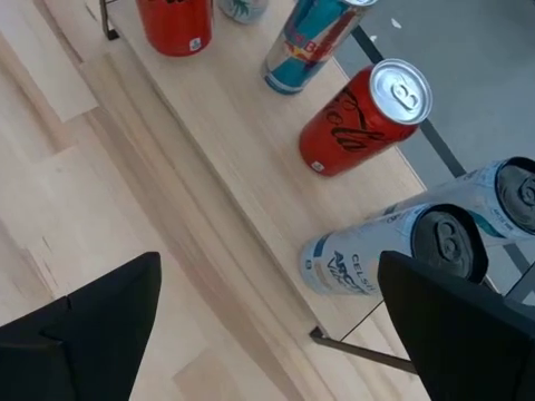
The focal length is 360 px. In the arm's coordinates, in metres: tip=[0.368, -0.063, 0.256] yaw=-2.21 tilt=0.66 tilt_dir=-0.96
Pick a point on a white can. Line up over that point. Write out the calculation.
White can: pixel (429, 232)
Spot straight below the gripper: (187, 289)
Gap right in the image ≈ 0.123 m
Gap up in the image ≈ 0.029 m
Image right, in the arm's axes = (cos(yaw), sin(yaw)) = (cos(-2.21), sin(-2.21)) = (-0.597, -0.803)
Image up, in the arm's axes = (-sin(yaw), cos(yaw)) = (0.803, -0.597)
Move = gap right × image right + gap up × image up = 0.123 × (-0.597, -0.803) + 0.029 × (0.803, -0.597) = (-0.050, -0.116) m
New position = tip + move = (0.368, -0.063) + (-0.050, -0.116) = (0.318, -0.179) m
Distance to move = √((-0.050)² + (-0.116)²) = 0.126 m
Already lined up (within 0.02 m)? 0.126 ≥ 0.02, so no
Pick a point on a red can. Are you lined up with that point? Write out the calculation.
Red can: pixel (370, 117)
Spot straight below the gripper: (187, 289)
Gap right in the image ≈ 0.115 m
Gap up in the image ≈ 0.122 m
Image right, in the arm's axes = (cos(yaw), sin(yaw)) = (cos(-2.21), sin(-2.21)) = (-0.597, -0.803)
Image up, in the arm's axes = (-sin(yaw), cos(yaw)) = (0.803, -0.597)
Move = gap right × image right + gap up × image up = 0.115 × (-0.597, -0.803) + 0.122 × (0.803, -0.597) = (0.029, -0.165) m
New position = tip + move = (0.368, -0.063) + (0.029, -0.165) = (0.397, -0.228) m
Distance to move = √(0.029² + (-0.165)²) = 0.168 m
Lined up (within 0.02 m)? 0.168 ≥ 0.02, so no
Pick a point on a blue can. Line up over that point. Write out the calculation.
Blue can: pixel (323, 20)
Spot straight below the gripper: (187, 289)
Gap right in the image ≈ 0.083 m
Gap up in the image ≈ 0.202 m
Image right, in the arm's axes = (cos(yaw), sin(yaw)) = (cos(-2.21), sin(-2.21)) = (-0.597, -0.803)
Image up, in the arm's axes = (-sin(yaw), cos(yaw)) = (0.803, -0.597)
Move = gap right × image right + gap up × image up = 0.083 × (-0.597, -0.803) + 0.202 × (0.803, -0.597) = (0.113, -0.187) m
New position = tip + move = (0.368, -0.063) + (0.113, -0.187) = (0.481, -0.250) m
Distance to move = √(0.113² + (-0.187)²) = 0.218 m
Already lined up (within 0.02 m)? 0.218 ≥ 0.02, so no
